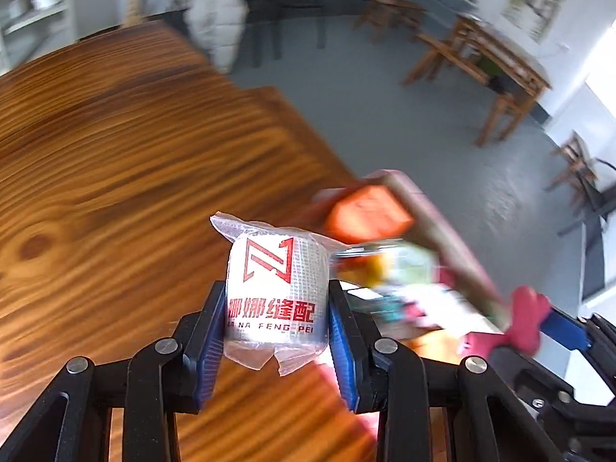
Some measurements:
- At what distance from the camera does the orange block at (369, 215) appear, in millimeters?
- 280 millimeters
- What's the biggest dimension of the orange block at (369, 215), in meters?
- 0.080 meters
